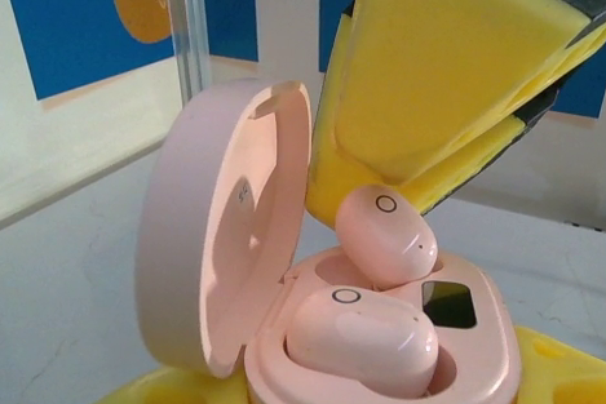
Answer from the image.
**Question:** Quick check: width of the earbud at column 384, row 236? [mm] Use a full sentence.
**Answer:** Width-wise, the earbud at column 384, row 236 comes in at 20 mm.

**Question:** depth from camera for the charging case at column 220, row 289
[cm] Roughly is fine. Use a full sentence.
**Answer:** Relative to the camera, the charging case at column 220, row 289 sits at a depth of 7 cm.

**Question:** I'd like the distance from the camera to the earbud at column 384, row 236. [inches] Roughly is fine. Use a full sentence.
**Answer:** The camera sees the earbud at column 384, row 236 at a depth of 4 in.

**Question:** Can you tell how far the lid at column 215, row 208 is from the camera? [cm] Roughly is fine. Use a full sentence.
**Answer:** Seen from the camera, the lid at column 215, row 208 lies at a depth of 6 cm.

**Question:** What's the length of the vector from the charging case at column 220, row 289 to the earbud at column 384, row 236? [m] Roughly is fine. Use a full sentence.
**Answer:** The real-world distance between the charging case at column 220, row 289 and the earbud at column 384, row 236 is approximately 0.03 m.

